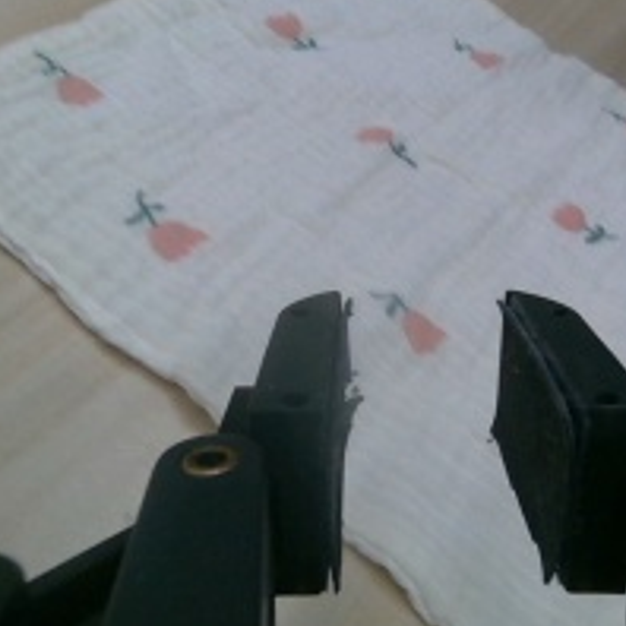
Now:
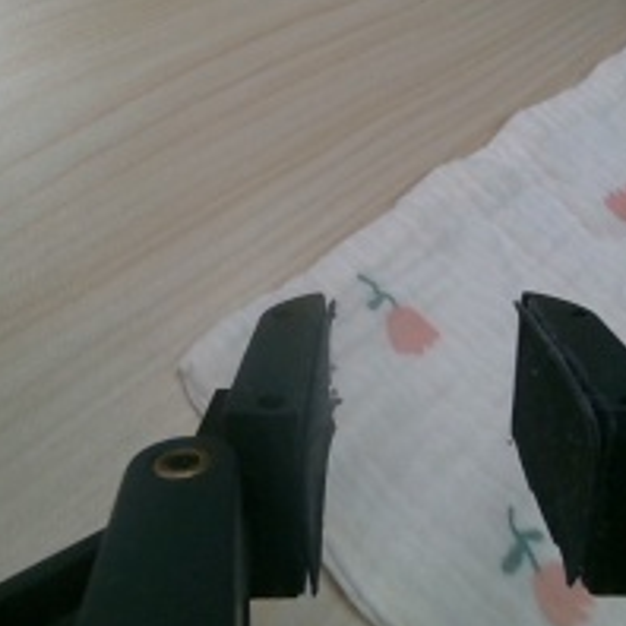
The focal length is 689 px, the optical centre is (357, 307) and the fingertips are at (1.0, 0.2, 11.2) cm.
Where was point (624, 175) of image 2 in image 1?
[287, 8]
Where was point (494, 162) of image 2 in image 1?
out of view
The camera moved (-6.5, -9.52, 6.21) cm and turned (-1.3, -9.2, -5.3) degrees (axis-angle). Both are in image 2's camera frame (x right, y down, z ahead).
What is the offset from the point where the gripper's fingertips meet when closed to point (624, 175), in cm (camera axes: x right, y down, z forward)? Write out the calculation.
Match in image 1: (287, 8)
Lens distortion: small
Without the rotation = (287, 8) rotated by (1.3, 9.2, 5.3) degrees = (427, -11)
Disparity in x = 427 - 624 = -197 px
Pixels from centre = 427 - 357 = 70 px
Depth = (focal length * move right - pixels from centre * move ahead) / disparity = (689 * (-6.5) - 70 * 6.21) / (-197) = (-4478.5 - 434.7) / (-197) = -4913.2 / (-197) = 24.9 cm
Right of the camera = (x - centre x) * depth / focal length = (624 - 357) * 24.9 / 689 = 9.6 cm
Down from the camera = (y - centre y) * depth / focal length = (175 - 307) * 24.9 / 689 = -4.8 cm
Offset = (right, down, depth) - fingertips = (9.6, -4.8, 24.9) - (1.0, 0.2, 11.2) = (8.6, -5.0, 13.7) cm
Between the fingers? no
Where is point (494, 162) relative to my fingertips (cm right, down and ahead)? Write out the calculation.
Match in image 1: out of view, so can't triangulate
Estimated depth ≈ 23.5 cm
Right of the camera = (x - centre x) * depth / focal length = (494 - 357) * 23.5 / 689 = 4.7 cm
Down from the camera = (y - centre y) * depth / focal length = (162 - 307) * 23.5 / 689 = -4.9 cm
Offset = (right, down, depth) - fingertips = (4.7, -4.9, 23.5) - (1.0, 0.2, 11.2) = (3.7, -5.1, 12.3) cm
Between the fingers? no
